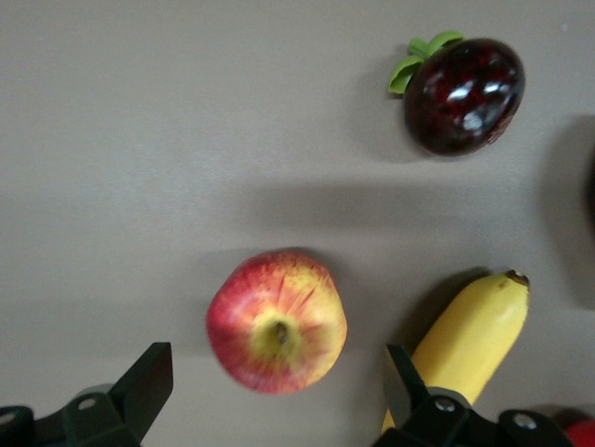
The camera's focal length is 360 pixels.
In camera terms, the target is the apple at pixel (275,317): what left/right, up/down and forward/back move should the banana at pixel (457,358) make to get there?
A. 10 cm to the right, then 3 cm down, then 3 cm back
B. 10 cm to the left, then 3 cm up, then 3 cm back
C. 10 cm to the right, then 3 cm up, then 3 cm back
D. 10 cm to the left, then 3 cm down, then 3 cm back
B. 10 cm to the left, then 3 cm up, then 3 cm back
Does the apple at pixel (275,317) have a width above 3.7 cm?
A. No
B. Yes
B. Yes
